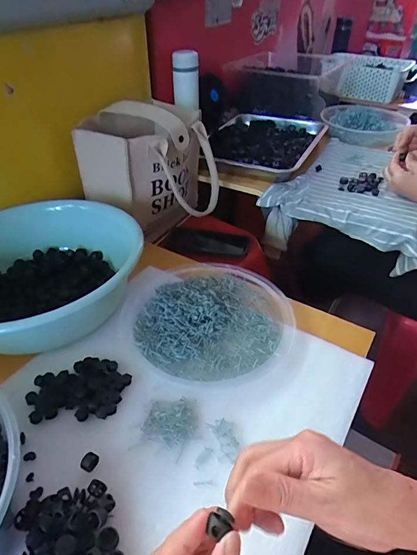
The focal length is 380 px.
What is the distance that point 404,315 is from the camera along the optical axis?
2.703 feet

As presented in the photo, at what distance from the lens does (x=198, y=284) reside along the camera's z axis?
0.61 meters

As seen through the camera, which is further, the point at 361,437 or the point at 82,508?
the point at 361,437

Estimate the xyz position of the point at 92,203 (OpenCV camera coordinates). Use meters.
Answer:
(-0.196, -0.125, 0.647)

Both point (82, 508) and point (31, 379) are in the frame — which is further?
point (31, 379)

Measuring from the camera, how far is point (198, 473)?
40.5 cm

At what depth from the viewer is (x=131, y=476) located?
1.314 feet

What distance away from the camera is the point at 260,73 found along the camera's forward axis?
98.5 centimetres

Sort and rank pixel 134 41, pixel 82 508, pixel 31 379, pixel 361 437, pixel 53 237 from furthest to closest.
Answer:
1. pixel 134 41
2. pixel 361 437
3. pixel 53 237
4. pixel 31 379
5. pixel 82 508

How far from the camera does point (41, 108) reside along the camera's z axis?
842 mm

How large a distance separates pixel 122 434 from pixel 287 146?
74.0cm

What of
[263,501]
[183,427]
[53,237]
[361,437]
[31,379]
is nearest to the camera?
[263,501]

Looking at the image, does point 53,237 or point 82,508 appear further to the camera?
point 53,237

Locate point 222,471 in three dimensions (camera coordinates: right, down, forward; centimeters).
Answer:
(1.5, 20.6, 40.5)

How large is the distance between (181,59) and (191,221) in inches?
14.92

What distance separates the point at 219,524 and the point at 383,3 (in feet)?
5.55

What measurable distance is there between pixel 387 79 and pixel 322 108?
0.32 meters

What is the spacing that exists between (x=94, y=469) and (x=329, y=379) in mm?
301

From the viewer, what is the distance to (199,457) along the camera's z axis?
0.42m

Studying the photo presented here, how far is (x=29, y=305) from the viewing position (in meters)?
0.58

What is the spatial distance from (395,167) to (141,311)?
1.833 ft

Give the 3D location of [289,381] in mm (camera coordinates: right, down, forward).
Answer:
(105, 133, 491)

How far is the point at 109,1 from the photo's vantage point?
72.5 centimetres
